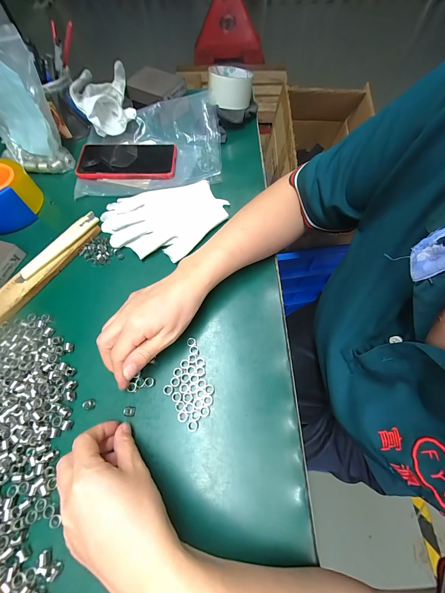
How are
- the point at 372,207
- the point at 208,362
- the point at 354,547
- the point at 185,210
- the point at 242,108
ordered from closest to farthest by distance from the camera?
the point at 372,207, the point at 208,362, the point at 185,210, the point at 242,108, the point at 354,547

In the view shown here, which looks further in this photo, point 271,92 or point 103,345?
point 271,92

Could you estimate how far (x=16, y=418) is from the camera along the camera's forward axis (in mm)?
266

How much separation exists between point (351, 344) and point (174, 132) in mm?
456

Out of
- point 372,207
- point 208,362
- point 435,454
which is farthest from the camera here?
point 208,362

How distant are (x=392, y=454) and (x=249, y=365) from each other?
14.5cm

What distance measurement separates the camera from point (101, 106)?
1.451 feet

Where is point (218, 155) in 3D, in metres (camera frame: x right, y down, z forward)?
(-0.007, -0.248, 0.442)

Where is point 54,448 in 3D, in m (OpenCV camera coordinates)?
(-0.172, 0.155, 0.258)

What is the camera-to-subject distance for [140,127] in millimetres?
461

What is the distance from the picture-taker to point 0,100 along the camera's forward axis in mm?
395

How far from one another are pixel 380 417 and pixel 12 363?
0.390 m

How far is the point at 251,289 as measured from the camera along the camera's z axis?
0.334 meters

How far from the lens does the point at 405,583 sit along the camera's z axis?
701 millimetres

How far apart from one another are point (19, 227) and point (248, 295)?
1.212 feet

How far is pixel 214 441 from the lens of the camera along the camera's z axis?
0.259 meters

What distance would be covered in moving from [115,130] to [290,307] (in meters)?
0.749

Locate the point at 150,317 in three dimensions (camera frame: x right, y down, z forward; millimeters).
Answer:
(-72, 21, 251)

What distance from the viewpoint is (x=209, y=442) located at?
25.9cm

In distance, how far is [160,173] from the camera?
0.422 m

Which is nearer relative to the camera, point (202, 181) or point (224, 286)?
point (224, 286)

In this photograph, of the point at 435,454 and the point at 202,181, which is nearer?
the point at 435,454

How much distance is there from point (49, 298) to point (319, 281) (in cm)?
71.4
